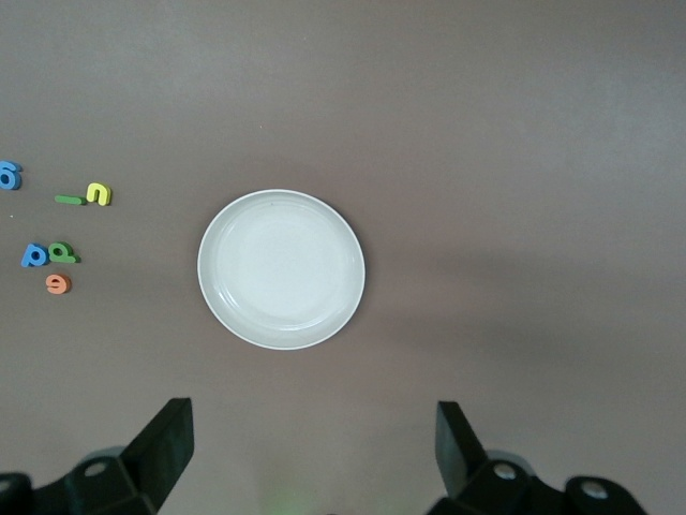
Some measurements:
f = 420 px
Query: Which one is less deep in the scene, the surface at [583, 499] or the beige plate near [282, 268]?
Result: The surface at [583, 499]
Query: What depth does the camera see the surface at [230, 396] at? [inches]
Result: 22.4 in
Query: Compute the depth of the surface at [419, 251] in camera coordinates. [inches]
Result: 20.0 in
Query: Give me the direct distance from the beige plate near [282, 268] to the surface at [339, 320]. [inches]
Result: 3.7 in
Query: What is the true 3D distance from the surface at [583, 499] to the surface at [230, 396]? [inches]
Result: 21.2 in
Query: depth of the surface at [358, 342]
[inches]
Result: 21.4 in
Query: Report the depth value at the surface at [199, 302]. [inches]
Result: 20.9 in
